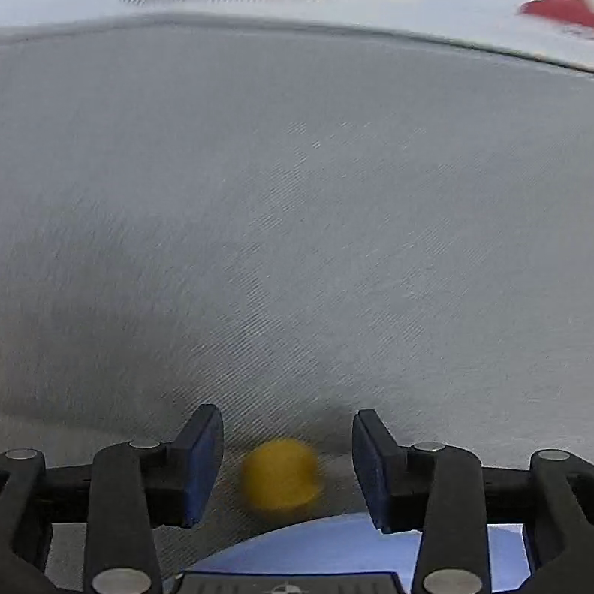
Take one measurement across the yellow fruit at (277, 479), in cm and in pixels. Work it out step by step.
Real size ≈ 2.5 cm
Endpoints: (240, 484), (322, 475)
Size in the image = √((322 - 240)² + (484 - 475)²) = 82 px
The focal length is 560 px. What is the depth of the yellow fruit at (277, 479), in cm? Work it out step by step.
Distance from the camera = focal length × real size / size in the image = 560 × 2.5 / 82 = 17.1 cm
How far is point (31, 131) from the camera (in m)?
0.233
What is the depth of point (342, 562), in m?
0.139
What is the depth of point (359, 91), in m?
0.248
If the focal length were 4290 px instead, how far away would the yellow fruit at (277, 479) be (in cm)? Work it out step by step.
Distance from the camera = focal length × real size / size in the image = 4290 × 2.5 / 82 = 130.8 cm
